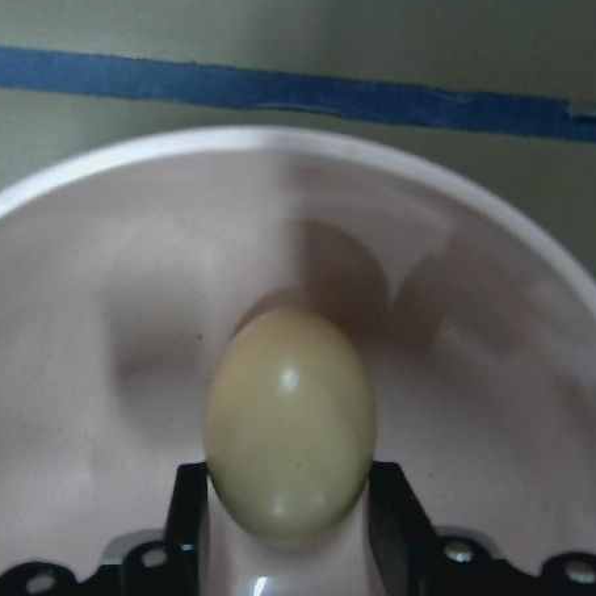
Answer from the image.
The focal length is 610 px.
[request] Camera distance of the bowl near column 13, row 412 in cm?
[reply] approx. 15 centimeters
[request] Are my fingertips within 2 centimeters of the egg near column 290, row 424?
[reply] no
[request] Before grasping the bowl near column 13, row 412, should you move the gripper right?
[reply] no
